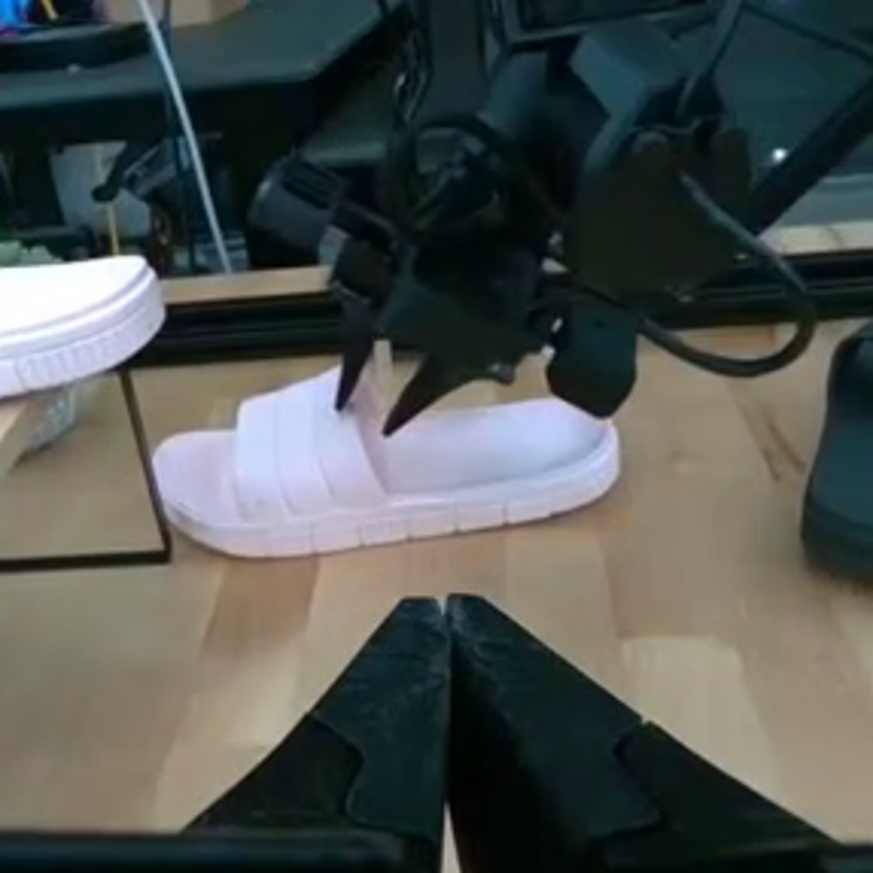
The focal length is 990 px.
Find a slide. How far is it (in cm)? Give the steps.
Position in the image: (527, 460)
Edge pixels: (160, 486), (608, 420)
Apparent size = √((608 - 160)² + (486 - 420)²) = 453 px
Real size ≈ 23.8 cm
Depth = focal length · real size / apparent size = 990 · 23.8 / 453 = 52.0 cm
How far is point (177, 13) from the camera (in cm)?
114.6
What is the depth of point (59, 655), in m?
0.461
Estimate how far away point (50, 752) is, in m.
0.410
